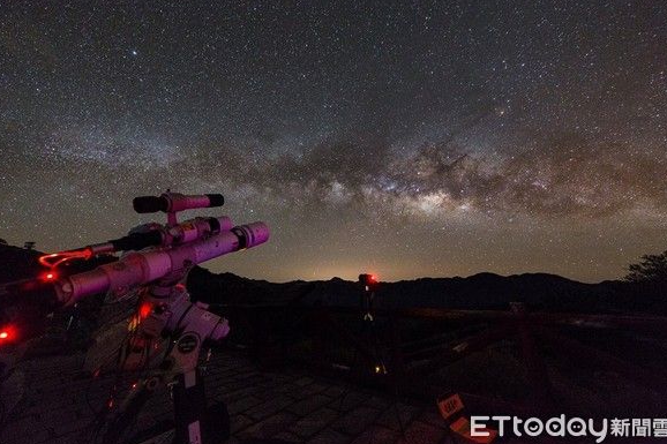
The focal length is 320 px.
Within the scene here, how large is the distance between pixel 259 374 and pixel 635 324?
6.35m

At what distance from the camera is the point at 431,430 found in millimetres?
3988

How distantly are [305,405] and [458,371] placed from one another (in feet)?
22.9

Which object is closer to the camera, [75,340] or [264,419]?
[264,419]

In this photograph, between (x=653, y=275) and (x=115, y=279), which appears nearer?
(x=115, y=279)

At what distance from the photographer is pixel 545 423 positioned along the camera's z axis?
12.6ft

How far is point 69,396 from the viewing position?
18.8 feet

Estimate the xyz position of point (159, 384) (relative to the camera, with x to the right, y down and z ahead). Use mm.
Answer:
(-1363, 1277, 2488)

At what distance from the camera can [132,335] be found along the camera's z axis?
2.52m

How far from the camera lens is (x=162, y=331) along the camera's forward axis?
2624 mm

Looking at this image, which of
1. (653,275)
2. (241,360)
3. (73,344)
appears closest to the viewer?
(241,360)

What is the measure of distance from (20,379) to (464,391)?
20.5 feet

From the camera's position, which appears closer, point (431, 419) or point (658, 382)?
point (658, 382)

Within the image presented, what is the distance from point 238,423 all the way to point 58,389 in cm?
431

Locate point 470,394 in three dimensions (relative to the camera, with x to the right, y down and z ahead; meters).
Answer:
(1.93, 2.45, 4.47)

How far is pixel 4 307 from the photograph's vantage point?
134 cm

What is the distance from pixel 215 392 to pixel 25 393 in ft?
11.4

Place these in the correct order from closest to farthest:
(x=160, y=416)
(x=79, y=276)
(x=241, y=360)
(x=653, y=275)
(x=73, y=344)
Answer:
(x=79, y=276)
(x=160, y=416)
(x=241, y=360)
(x=73, y=344)
(x=653, y=275)

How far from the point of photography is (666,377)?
3112mm

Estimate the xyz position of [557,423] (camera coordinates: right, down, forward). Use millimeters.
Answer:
(2710, 2440, 3821)

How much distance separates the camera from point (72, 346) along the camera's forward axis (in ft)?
31.7

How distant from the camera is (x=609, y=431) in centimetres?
360

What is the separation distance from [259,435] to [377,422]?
5.15 feet
